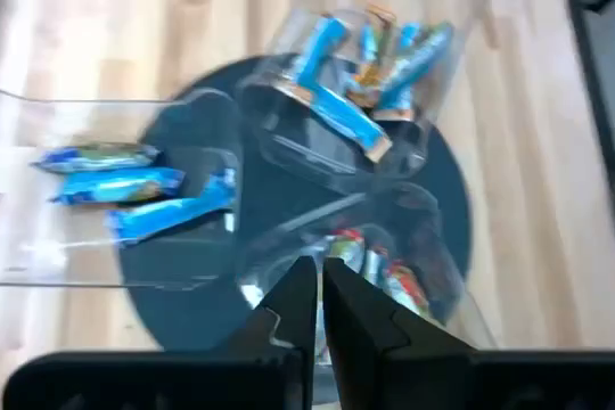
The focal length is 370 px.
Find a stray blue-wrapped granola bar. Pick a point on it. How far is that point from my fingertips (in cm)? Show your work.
Where the fingertips would meet: pixel (320, 273), depth ≈ 11.0 cm
Stray blue-wrapped granola bar: pixel (137, 183), depth ≈ 37.2 cm
Ahead = object depth − fingertip depth = 37.2 − 11.0 = 26.2 cm
Right of the fingertips ≈ -16.0 cm
Down from the fingertips ≈ -4.4 cm
Total distance = √(ahead² + right² + down²) = √(26.2² + (-16.0)² + (-4.4)²) = 31.0 cm
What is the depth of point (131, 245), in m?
0.38
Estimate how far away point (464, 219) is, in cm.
39.4
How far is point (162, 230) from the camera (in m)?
0.39
